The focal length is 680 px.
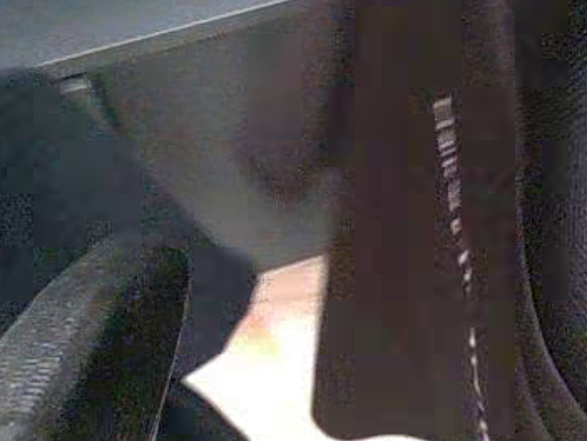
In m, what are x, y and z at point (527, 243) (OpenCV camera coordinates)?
(0.031, 0.003, 0.089)

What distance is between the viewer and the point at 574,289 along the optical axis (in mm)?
84

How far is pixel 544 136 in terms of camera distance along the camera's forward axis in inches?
3.40

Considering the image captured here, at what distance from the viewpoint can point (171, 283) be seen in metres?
0.093

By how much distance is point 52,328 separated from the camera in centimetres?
7.1

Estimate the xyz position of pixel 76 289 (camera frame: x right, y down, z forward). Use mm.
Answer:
(-24, 8, 78)

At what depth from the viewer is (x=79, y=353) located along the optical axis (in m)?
0.067

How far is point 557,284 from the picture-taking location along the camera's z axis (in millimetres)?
85

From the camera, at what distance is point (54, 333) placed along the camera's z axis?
70mm

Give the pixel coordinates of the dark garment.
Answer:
[490,239]

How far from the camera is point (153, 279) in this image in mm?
87
